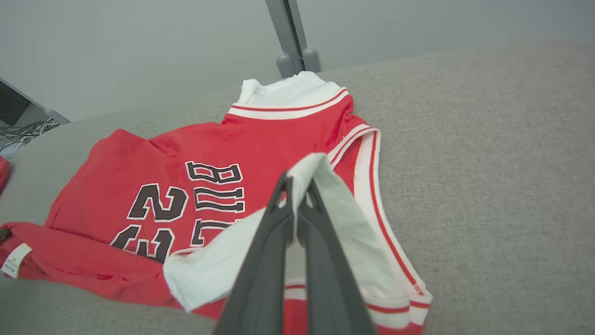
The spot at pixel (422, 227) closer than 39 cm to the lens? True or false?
True.

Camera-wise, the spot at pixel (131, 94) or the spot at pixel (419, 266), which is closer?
The spot at pixel (419, 266).

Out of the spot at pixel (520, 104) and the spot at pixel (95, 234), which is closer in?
The spot at pixel (520, 104).

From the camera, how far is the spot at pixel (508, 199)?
17.8 cm.

